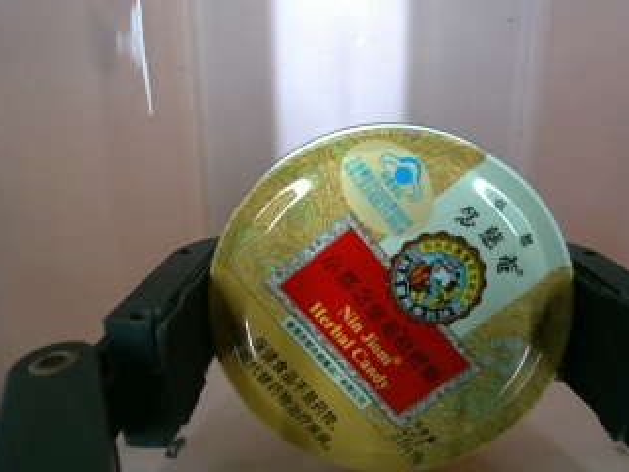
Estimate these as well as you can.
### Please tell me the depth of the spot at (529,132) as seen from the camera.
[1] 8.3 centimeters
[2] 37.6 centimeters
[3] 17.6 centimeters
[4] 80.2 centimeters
3

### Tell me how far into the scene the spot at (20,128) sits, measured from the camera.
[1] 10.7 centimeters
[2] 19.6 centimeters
2

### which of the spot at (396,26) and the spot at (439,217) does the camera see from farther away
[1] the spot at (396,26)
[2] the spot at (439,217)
1

